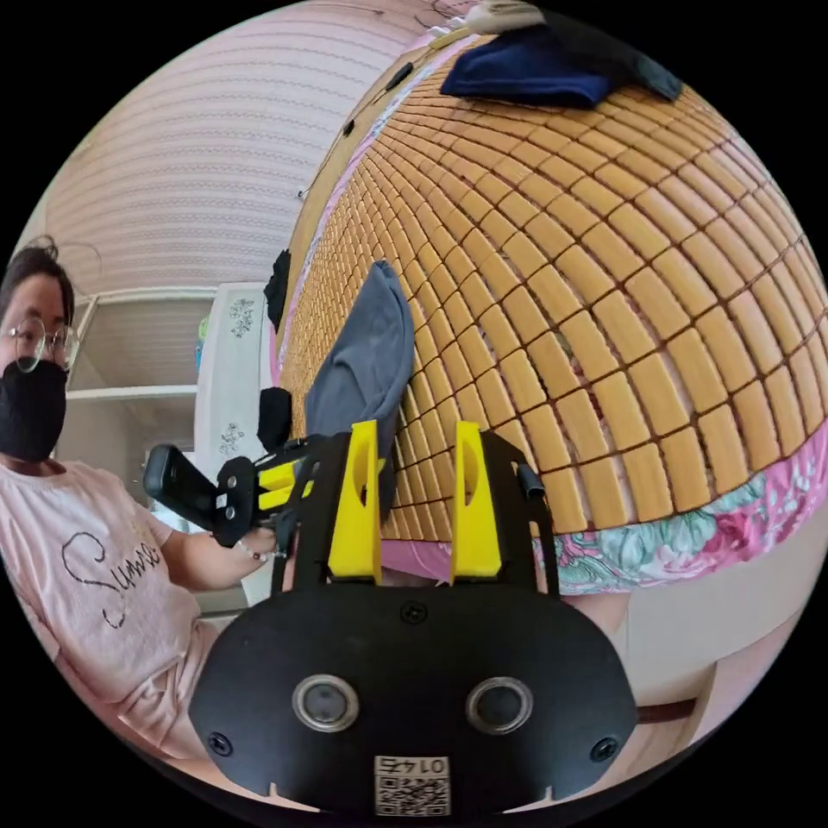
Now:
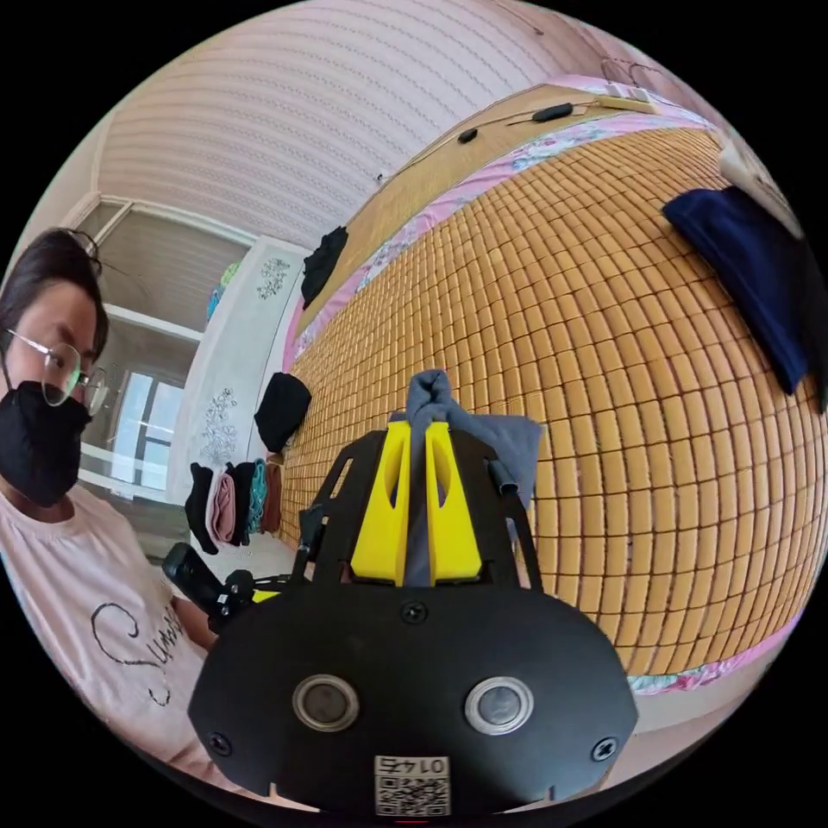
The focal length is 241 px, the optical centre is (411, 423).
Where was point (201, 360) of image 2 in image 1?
[202, 408]
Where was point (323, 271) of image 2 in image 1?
[280, 294]
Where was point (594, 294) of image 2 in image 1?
[411, 182]
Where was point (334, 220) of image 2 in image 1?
[275, 247]
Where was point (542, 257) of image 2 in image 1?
[383, 186]
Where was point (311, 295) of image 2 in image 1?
[277, 318]
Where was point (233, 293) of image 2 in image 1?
[212, 342]
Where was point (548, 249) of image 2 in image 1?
[385, 178]
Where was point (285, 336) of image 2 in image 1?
[269, 363]
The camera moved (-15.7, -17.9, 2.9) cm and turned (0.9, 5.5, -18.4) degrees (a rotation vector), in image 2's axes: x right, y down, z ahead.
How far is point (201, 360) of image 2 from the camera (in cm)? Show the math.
In image 1: (202, 408)
Lens distortion: too large to triangulate
Estimated depth ~ 120.9 cm
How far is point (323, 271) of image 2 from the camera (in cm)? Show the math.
In image 1: (280, 294)
Lens distortion: too large to triangulate
Estimated depth ~ 135.6 cm
